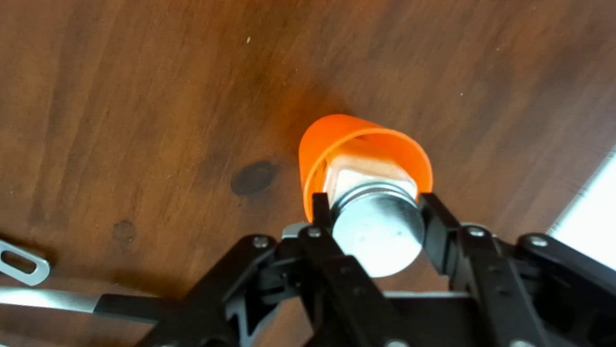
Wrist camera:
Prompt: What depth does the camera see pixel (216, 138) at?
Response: 0.259 m from the camera.

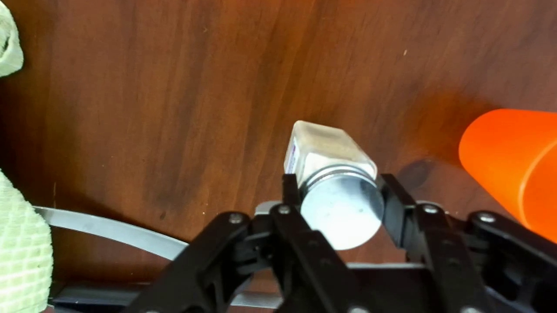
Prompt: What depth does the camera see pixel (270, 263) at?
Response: 0.122 m from the camera.

